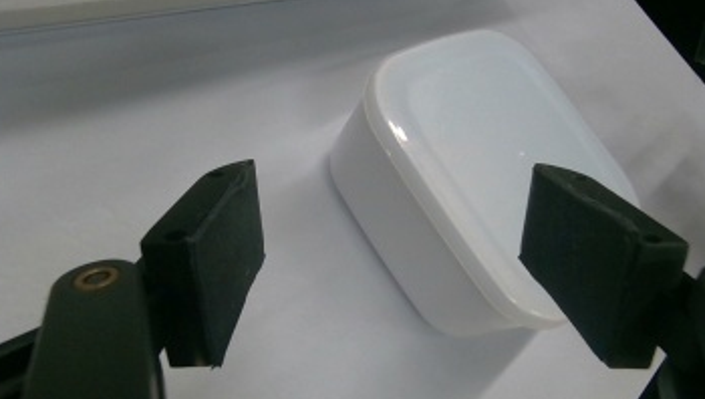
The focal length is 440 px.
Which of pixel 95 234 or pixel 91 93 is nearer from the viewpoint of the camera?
pixel 95 234

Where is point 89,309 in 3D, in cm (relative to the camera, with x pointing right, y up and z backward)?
(-3.9, -1.6, -6.5)

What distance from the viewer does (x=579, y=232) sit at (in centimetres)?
8.6

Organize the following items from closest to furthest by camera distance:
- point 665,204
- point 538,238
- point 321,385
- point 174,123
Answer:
point 538,238, point 321,385, point 174,123, point 665,204

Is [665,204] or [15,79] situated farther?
[665,204]

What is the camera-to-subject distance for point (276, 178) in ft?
0.67

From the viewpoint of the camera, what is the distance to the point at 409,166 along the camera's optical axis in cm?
15.9

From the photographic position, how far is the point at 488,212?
0.531 ft

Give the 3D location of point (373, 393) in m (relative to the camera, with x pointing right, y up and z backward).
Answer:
(0.009, -0.081, -0.180)

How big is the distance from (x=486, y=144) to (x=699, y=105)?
39.8cm

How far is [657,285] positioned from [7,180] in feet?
0.65

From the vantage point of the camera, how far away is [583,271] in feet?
0.28

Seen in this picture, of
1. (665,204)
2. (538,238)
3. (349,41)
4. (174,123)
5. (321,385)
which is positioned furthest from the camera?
(665,204)

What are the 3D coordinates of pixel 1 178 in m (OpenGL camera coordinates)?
(-0.126, 0.008, -0.160)

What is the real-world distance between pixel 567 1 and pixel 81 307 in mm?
468

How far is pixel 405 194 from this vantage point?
0.17 metres

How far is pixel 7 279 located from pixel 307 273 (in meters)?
0.10

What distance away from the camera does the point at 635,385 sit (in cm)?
24.1

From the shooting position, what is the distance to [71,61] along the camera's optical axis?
0.19m

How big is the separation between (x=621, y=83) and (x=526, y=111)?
0.837 ft

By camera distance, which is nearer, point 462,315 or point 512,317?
point 512,317

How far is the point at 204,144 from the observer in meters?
0.20

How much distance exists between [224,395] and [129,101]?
12.9 cm
